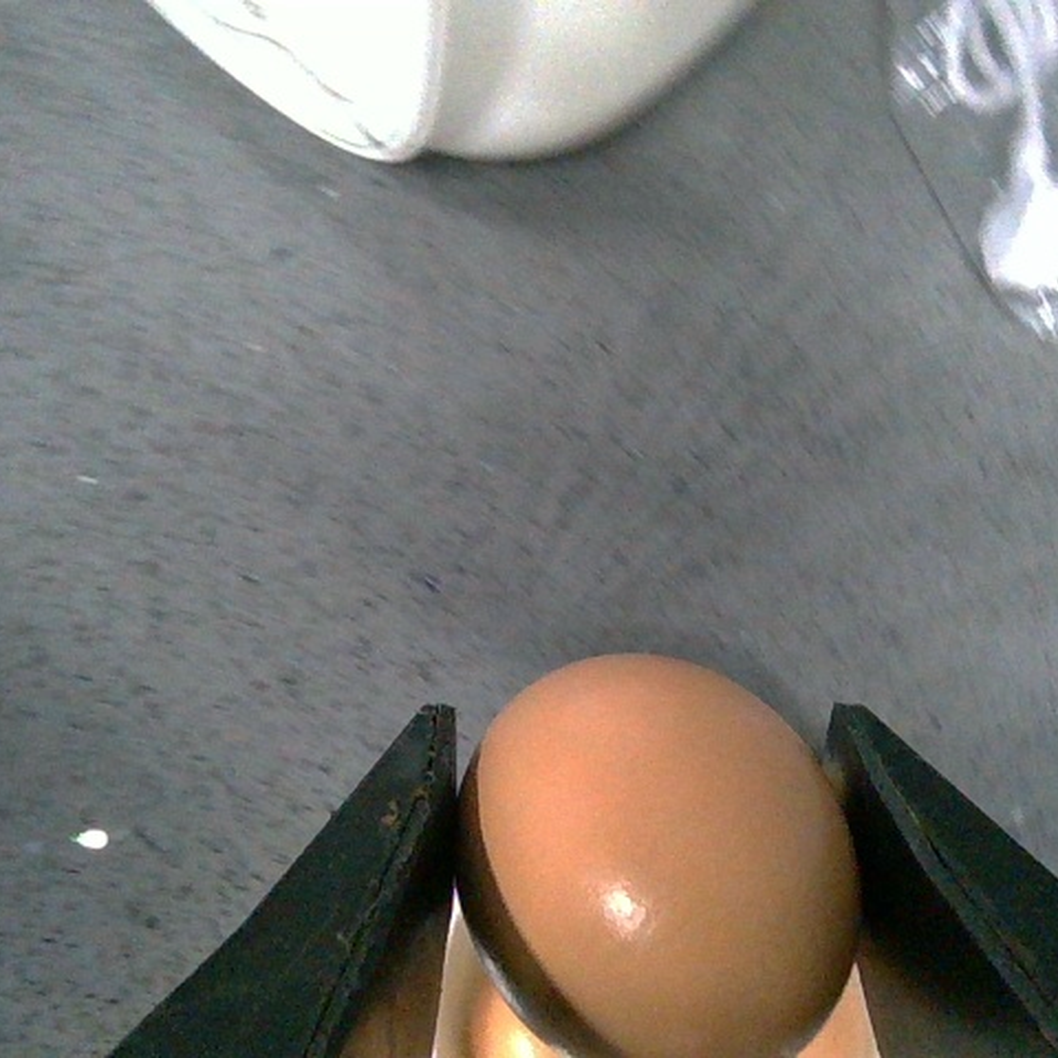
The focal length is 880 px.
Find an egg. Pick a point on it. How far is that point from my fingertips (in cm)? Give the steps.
Where the fingertips would meet: pixel (621, 737), depth ≈ 10.0 cm
Egg: pixel (662, 847), depth ≈ 7.8 cm
Forward = object depth - fingertip depth = 7.8 - 10.0 = -2.2 cm
Right of the fingertips ≈ 0.2 cm
Down from the fingertips ≈ 0.5 cm
Distance = √(forward² + right² + down²) = √((-2.2)² + 0.2² + 0.5²) = 2.3 cm
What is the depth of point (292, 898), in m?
0.069
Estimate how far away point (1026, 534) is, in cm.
28.1
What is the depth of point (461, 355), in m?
0.273
